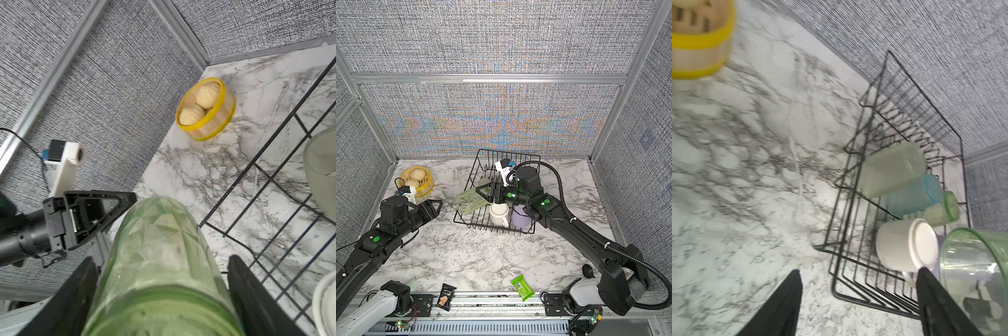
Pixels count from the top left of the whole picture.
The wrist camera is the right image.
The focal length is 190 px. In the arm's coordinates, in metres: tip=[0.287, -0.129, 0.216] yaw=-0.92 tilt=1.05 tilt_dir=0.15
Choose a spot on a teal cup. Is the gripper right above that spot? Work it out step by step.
Teal cup: pixel (912, 196)
Going straight down, the gripper lands at: (750, 267)
Offset right in the picture ≈ 0.230 m
Offset up in the picture ≈ 0.108 m
Picture right, in the arm's axes = (cos(yaw), sin(yaw)) = (cos(-0.92), sin(-0.92)) = (0.606, -0.796)
Picture up, in the arm's axes = (-sin(yaw), cos(yaw)) = (0.796, 0.606)
Move = offset right · picture right + offset up · picture up = 0.230 · (0.606, -0.796) + 0.108 · (0.796, 0.606) = (0.225, -0.118) m
Goal = tip + move = (0.287, -0.129) + (0.225, -0.118) = (0.512, -0.247) m
Length of the move = √(0.225² + (-0.118)²) = 0.254 m
Lined up (within 0.02 m)? 0.254 ≥ 0.02, so no
